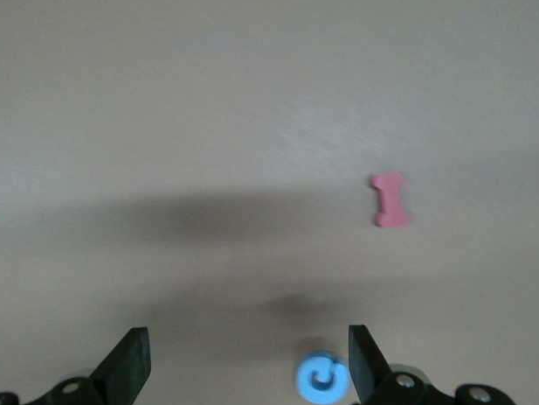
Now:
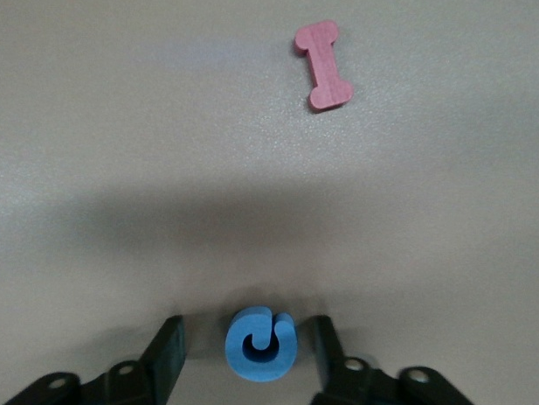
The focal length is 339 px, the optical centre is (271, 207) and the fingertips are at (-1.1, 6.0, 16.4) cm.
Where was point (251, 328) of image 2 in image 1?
[315, 366]
